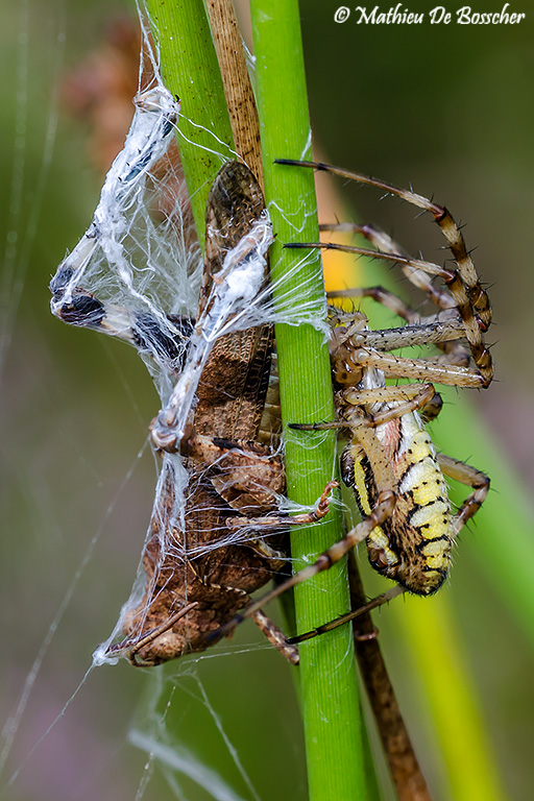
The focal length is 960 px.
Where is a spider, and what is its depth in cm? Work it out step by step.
Location: (395, 418)
Edge pixels: (383, 602), (412, 193)
Size in pixels = sqrt((412 - 383)^2 + (602 - 193)^2) = 410 px
Real size: about 2.3 cm
Distance from the camera = focal length * real size / size in pixels = 960 * 2.3 / 410 = 5.4 cm
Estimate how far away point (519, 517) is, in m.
0.053
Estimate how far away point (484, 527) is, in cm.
5.3
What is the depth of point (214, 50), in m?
0.044
